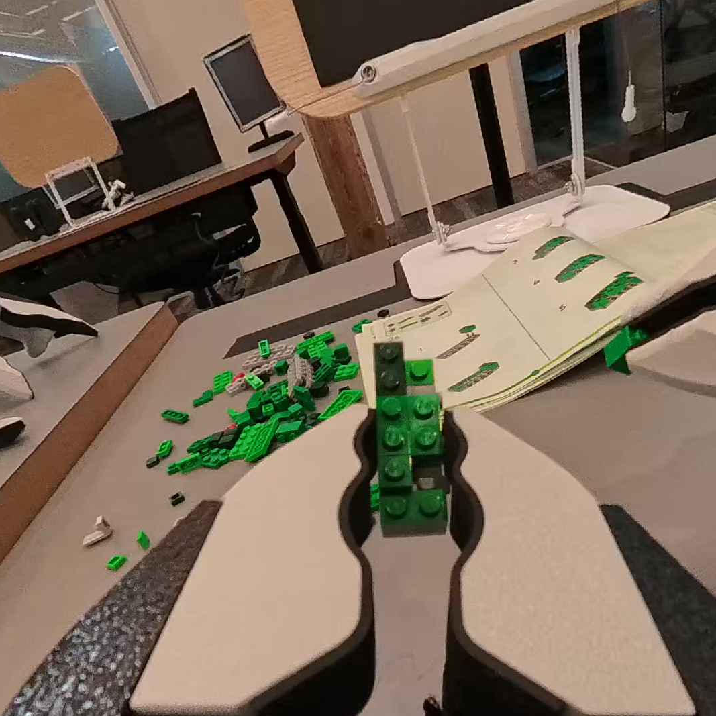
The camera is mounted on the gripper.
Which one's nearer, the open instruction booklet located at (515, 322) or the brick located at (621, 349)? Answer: the brick
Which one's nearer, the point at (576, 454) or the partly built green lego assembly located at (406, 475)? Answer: the partly built green lego assembly located at (406, 475)
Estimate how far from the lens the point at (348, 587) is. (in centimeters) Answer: 7.4 cm
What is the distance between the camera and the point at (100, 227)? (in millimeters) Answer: 1747 mm
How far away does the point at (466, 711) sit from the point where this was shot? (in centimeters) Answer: 6.6 cm
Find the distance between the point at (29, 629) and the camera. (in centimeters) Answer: 26.8 cm
